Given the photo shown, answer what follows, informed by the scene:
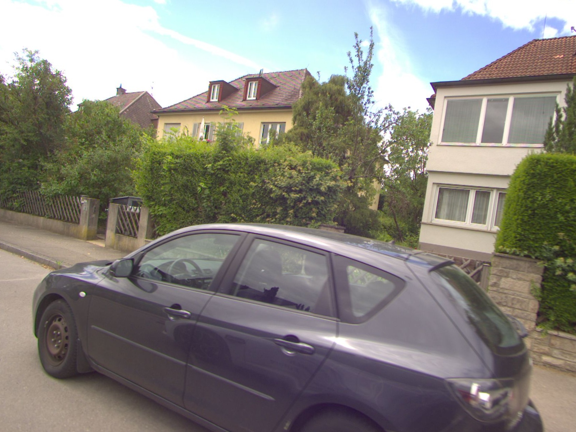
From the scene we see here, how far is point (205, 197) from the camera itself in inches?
292

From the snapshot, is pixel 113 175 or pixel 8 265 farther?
pixel 113 175

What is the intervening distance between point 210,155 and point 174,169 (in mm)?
1120

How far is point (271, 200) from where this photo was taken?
22.2 feet

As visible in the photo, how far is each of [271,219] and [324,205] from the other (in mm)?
1151

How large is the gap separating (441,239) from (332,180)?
7847 mm

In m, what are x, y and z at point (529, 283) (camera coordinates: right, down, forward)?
(3.08, 0.83, 4.32)

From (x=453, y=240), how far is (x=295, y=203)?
8205mm

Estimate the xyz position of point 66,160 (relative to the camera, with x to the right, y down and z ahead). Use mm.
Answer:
(-7227, -1739, 12190)

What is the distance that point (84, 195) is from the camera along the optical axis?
1126 centimetres

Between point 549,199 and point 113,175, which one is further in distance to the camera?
point 113,175

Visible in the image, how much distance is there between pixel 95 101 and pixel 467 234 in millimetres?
14076

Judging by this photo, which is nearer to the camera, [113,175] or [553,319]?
[553,319]

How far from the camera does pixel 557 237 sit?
415 cm

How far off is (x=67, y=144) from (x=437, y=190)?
42.2 ft

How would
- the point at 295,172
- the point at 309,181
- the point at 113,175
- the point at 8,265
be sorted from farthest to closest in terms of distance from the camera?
1. the point at 113,175
2. the point at 8,265
3. the point at 309,181
4. the point at 295,172

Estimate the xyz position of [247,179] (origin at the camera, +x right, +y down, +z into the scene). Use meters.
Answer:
(-0.79, -0.68, 7.03)

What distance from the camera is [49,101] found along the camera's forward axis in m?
13.5

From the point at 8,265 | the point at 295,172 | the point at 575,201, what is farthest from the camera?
the point at 8,265

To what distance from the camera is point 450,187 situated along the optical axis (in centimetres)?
1251

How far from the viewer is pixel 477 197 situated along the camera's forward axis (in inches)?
479

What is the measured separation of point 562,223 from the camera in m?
4.11

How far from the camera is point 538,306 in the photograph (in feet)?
13.9
